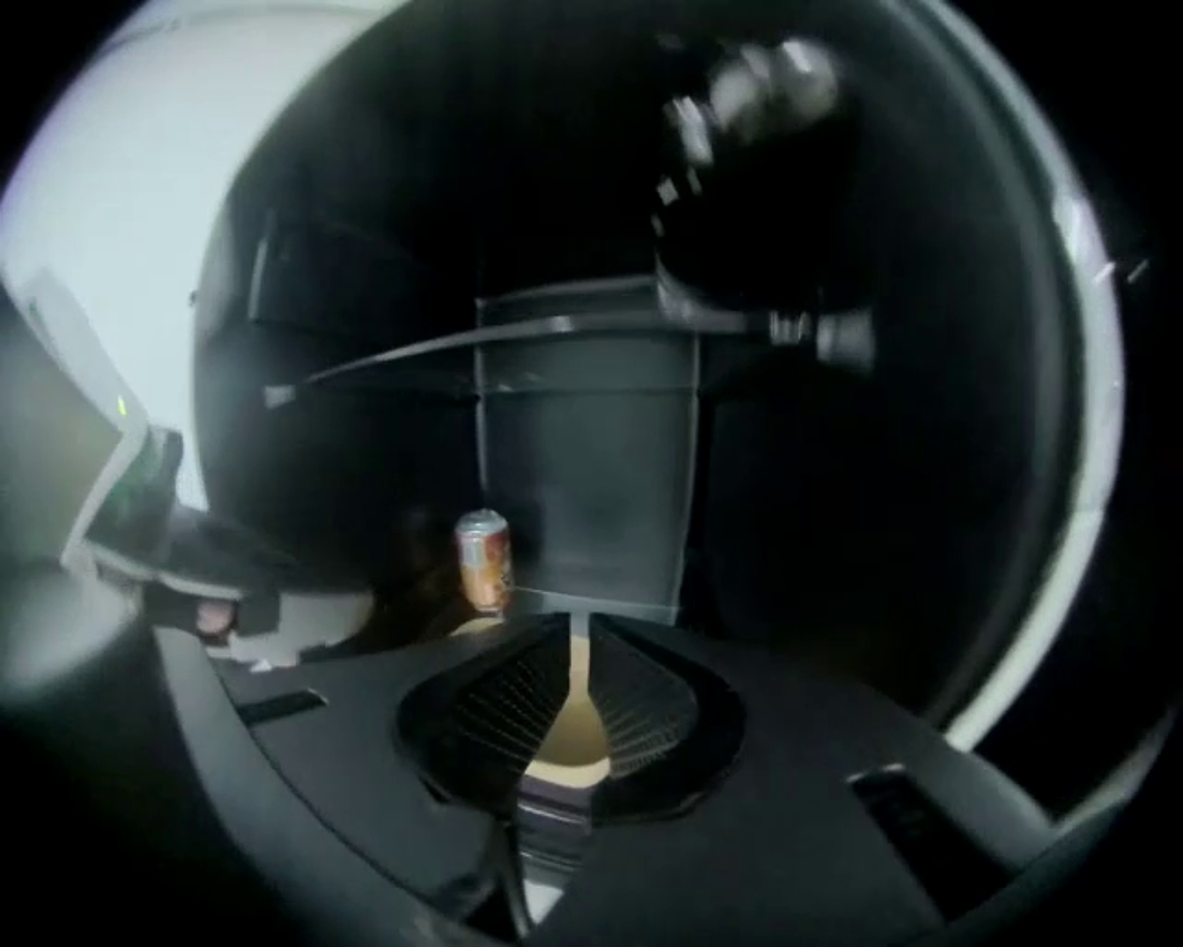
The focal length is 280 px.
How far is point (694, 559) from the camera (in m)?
0.317
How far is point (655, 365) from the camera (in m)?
0.302
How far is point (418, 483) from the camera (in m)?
0.283
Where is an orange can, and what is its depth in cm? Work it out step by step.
Position in the image: (481, 557)
Endpoints: (458, 567), (510, 562)
Span in the image = √((510 - 458)² + (567 - 562)²) = 52 px
True span ≈ 6.0 cm
Depth = focal length × true span / span in the image = 280 × 6.0 / 52 = 32.3 cm
